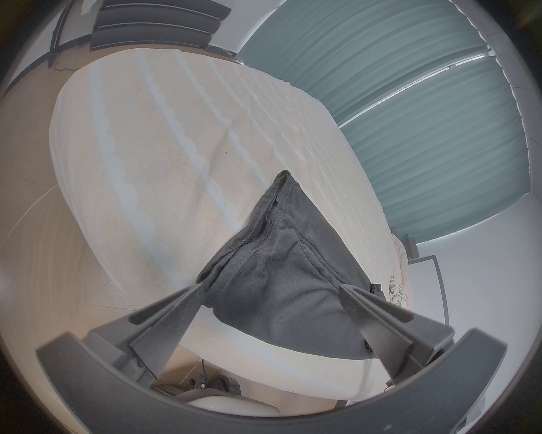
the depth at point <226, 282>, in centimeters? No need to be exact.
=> 12 cm
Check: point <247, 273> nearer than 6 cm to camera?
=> no
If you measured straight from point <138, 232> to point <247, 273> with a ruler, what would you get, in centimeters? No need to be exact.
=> 10 cm
